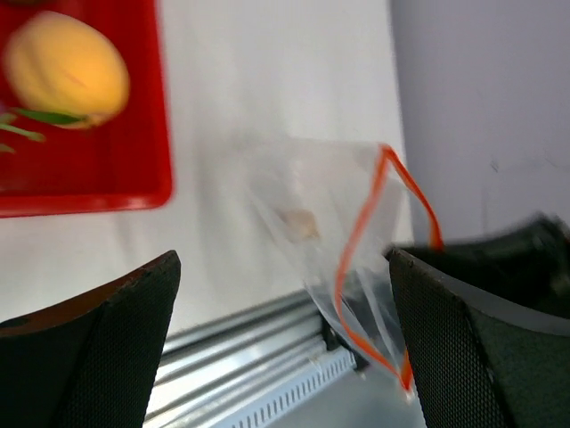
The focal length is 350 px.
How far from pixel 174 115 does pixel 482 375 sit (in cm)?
38.0

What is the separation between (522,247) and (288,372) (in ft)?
1.134

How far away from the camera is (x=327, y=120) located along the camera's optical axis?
0.580 metres

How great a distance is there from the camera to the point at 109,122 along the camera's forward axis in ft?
1.082

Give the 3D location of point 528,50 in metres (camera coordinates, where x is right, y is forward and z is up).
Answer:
(0.453, 0.649, 0.313)

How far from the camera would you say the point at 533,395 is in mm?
65

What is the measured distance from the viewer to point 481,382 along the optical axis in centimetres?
8.1

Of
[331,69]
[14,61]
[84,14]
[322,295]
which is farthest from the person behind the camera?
[331,69]

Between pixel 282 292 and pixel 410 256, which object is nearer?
pixel 410 256

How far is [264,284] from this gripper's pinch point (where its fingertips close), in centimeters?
32.3

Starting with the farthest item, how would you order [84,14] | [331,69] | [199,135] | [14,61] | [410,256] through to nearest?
[331,69]
[199,135]
[84,14]
[14,61]
[410,256]

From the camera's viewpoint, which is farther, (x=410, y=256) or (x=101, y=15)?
(x=101, y=15)

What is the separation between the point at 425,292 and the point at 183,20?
1.368 ft

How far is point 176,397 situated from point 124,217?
7.79 inches

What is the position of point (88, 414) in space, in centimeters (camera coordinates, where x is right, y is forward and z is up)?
(-4.8, 8.3, -4.7)

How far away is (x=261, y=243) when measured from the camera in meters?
0.464

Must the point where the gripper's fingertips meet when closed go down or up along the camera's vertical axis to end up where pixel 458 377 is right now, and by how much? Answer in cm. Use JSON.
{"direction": "down", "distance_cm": 2.5}

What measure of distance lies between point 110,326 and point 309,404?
1.607 ft

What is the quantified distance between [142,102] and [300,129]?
0.281 m

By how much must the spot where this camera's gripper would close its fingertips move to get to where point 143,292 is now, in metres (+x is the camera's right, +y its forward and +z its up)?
(-0.046, -0.036, -0.007)

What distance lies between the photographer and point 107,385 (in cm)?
9.1

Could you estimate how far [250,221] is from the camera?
1.487 feet

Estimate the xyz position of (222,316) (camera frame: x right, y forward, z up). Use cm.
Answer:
(-7.9, 41.4, -11.8)

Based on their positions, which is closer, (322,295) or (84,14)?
(84,14)

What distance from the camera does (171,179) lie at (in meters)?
0.299

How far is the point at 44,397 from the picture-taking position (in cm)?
6.8

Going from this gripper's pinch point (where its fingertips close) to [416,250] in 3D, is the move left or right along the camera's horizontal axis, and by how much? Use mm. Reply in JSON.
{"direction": "right", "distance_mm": 110}
